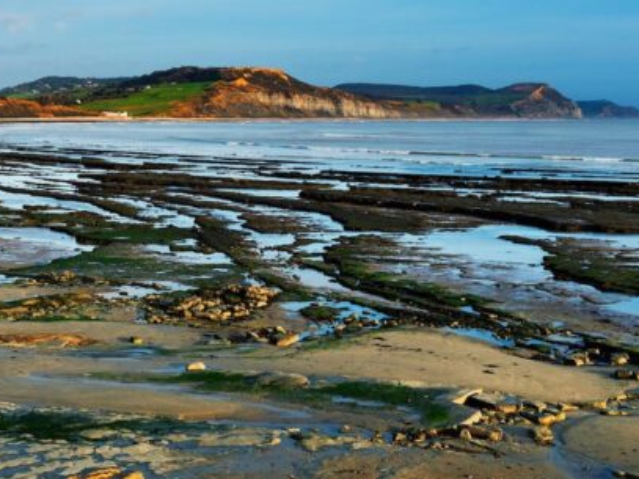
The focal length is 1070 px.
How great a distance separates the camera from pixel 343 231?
88.4 feet

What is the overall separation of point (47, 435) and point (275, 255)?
1333 centimetres

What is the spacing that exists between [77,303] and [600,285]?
8.86m

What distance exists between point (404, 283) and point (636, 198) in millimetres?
21004

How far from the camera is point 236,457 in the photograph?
8.73m

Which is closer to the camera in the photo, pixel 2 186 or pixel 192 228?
pixel 192 228

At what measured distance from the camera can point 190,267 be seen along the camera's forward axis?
66.4ft

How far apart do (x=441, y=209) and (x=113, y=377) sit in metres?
22.2

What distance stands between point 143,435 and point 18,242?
15.5 meters

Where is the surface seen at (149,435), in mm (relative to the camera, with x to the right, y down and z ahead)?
(-1471, 1702, 9285)

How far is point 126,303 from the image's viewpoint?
52.9 feet

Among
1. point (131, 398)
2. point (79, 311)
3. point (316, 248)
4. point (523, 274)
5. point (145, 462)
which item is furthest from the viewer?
point (316, 248)

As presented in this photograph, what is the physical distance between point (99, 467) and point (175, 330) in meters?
5.83

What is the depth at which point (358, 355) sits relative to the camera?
1266cm

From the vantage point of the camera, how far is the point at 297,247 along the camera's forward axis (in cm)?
2367

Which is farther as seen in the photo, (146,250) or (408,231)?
(408,231)

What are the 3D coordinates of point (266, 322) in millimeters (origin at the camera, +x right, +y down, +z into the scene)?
(-745, 1160, 14944)

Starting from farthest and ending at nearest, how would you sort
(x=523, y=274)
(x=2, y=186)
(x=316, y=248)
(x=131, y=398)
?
1. (x=2, y=186)
2. (x=316, y=248)
3. (x=523, y=274)
4. (x=131, y=398)

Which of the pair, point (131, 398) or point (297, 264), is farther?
point (297, 264)

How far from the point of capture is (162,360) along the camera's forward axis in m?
12.3

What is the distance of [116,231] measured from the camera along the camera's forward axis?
2601cm

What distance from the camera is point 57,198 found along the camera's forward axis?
35974 millimetres

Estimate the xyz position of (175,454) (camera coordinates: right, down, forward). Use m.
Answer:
(-1.18, 1.76, 8.78)
